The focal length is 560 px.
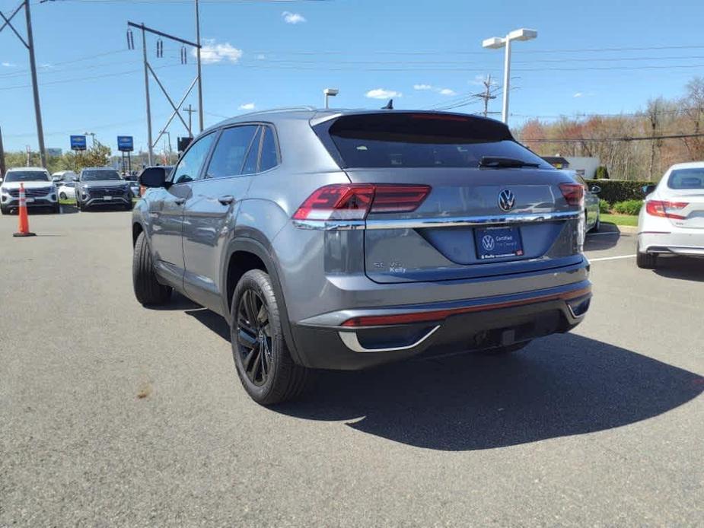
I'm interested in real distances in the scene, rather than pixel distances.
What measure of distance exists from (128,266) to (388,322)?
714cm

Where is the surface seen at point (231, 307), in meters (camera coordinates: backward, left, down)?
(-3.62, 0.77, 0.28)

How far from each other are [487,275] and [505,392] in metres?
1.09

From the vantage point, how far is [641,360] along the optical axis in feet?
14.2

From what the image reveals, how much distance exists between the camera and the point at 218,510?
7.79 ft

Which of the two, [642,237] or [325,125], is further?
[642,237]

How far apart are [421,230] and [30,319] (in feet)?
14.3

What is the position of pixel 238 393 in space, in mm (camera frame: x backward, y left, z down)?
(-3648, 733, 839)

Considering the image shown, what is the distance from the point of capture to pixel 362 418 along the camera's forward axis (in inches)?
131

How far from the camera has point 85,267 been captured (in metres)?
8.66

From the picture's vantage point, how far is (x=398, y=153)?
3.07m

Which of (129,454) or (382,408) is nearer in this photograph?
(129,454)

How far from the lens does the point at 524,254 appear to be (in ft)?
10.4

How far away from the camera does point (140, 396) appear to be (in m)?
3.59

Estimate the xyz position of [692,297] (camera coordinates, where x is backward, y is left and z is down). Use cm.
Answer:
(-655, -395, 39)

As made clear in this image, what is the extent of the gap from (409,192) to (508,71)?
15841 millimetres

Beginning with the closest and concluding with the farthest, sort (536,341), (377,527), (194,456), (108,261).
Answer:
(377,527)
(194,456)
(536,341)
(108,261)

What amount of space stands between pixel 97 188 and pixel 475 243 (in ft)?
71.4

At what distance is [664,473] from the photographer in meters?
2.68

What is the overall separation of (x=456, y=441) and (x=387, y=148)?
5.29ft

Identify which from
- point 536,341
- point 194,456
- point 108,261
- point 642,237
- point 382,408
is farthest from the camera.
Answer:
point 108,261

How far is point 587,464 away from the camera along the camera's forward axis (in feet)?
9.05

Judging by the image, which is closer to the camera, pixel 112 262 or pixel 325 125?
pixel 325 125
